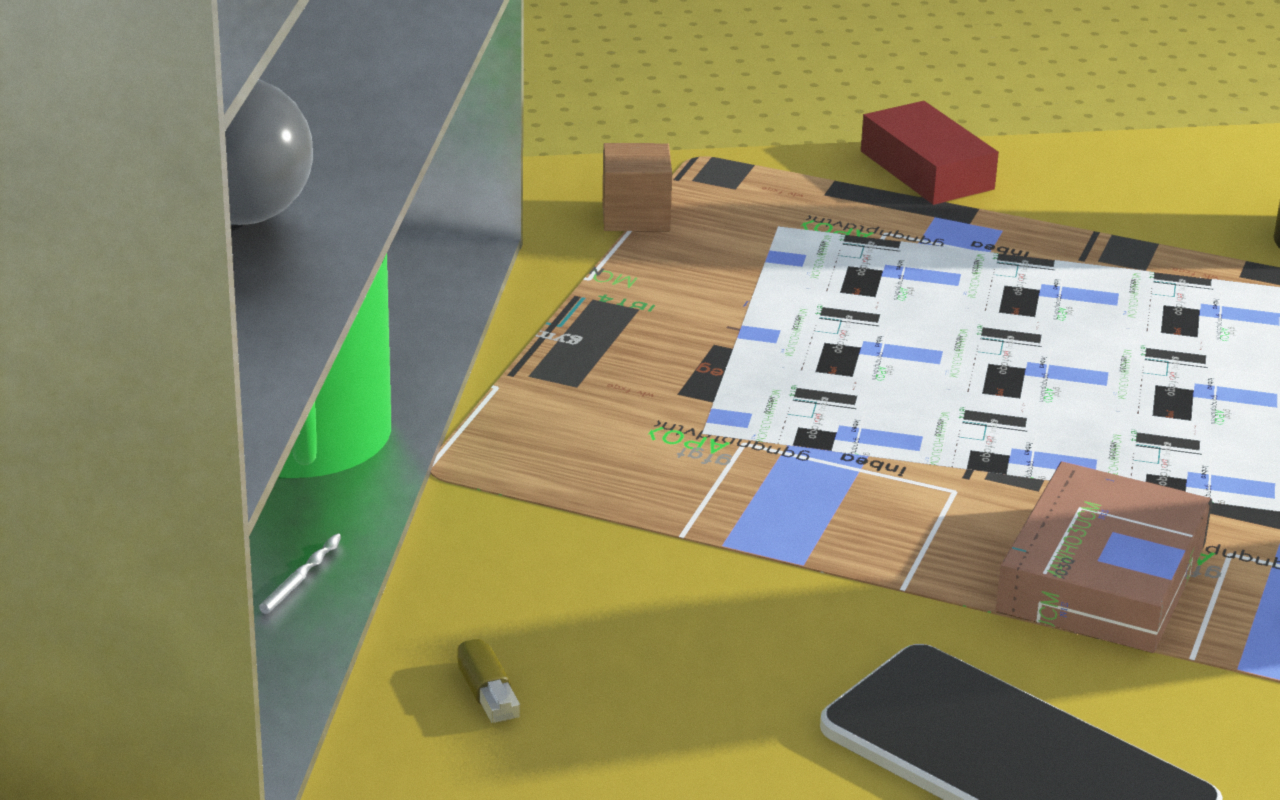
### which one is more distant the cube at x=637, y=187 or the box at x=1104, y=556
cube

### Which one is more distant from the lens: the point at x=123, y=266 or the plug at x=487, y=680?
plug at x=487, y=680

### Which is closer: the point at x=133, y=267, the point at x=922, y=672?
point at x=133, y=267

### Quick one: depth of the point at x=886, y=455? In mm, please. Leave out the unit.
1249

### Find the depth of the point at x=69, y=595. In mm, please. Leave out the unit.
934

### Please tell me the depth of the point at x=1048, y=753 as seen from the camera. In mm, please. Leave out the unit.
1057

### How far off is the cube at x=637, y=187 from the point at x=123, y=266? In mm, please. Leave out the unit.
580

